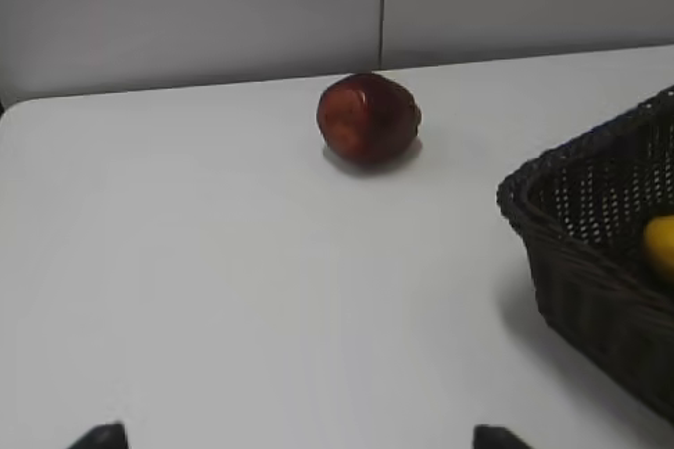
Input: Toward the basket @ x=595, y=277 in the image: is the dark red apple @ x=366, y=117 moved up or down?
Output: down
Input: left or right: which way does the basket @ x=595, y=277 go to reach the dark red apple @ x=366, y=117?
Output: left
Input: Quick check: is the dark red apple @ x=366, y=117 less than 19 centimetres wide? (yes/no)
Output: yes
Input: From the camera's viewpoint, does the dark red apple @ x=366, y=117 sit closer or farther than the basket @ x=595, y=277?
Output: farther
